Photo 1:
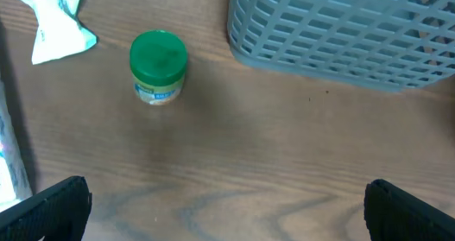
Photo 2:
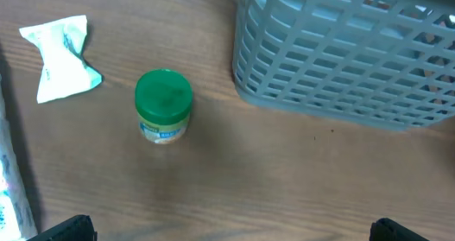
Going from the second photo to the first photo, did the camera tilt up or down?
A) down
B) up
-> A)
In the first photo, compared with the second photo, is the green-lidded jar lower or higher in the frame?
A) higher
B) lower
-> A)
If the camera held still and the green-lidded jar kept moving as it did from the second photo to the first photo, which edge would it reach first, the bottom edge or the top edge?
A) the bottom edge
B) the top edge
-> B)
